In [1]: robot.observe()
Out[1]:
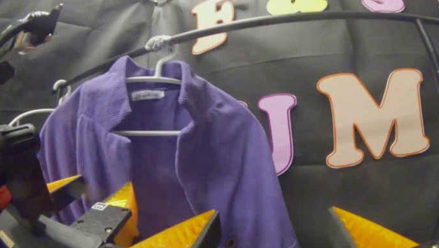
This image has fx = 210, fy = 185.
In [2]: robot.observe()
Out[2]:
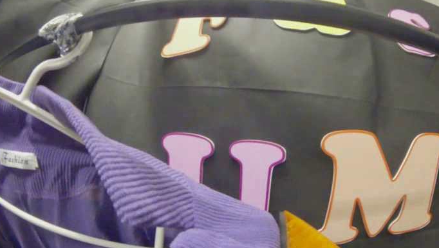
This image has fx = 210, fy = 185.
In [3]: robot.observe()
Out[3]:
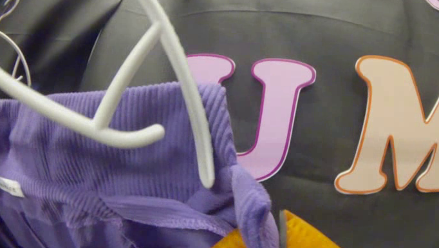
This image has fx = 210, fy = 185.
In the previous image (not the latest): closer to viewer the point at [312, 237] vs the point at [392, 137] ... The point at [312, 237]
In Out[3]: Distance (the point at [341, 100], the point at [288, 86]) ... 4 in
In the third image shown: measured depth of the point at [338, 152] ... 13 in
